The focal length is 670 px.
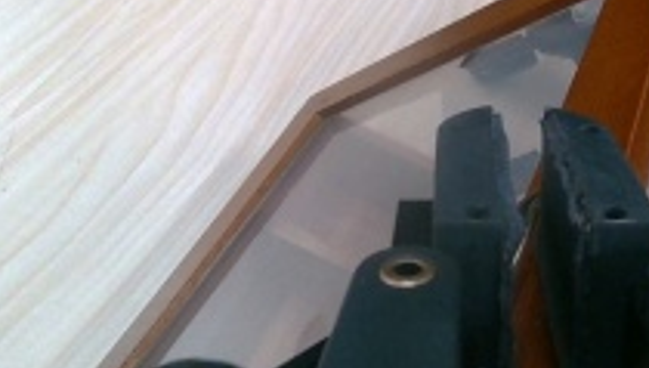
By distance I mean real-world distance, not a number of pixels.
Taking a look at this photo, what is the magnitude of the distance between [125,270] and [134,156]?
64 mm

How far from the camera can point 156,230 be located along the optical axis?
341 mm

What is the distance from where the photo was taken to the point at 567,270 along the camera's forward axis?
8.1 cm

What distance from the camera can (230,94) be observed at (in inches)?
15.43

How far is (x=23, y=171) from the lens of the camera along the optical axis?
35.3cm

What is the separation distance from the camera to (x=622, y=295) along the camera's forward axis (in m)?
0.074

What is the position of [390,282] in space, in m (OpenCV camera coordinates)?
(0.007, 0.010, 0.072)

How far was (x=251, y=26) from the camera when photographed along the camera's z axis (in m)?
0.424

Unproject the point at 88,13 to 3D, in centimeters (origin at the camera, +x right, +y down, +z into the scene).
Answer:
(-13.6, -10.0, 41.8)

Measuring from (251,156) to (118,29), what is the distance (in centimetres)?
11.8

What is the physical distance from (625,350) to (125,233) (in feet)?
0.955

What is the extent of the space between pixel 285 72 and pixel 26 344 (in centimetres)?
19.0

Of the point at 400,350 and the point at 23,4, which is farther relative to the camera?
the point at 23,4

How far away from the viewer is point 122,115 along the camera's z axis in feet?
1.238

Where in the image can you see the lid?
[625, 47]

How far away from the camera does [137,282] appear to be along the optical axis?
0.326 meters

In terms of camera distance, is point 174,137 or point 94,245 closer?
point 94,245
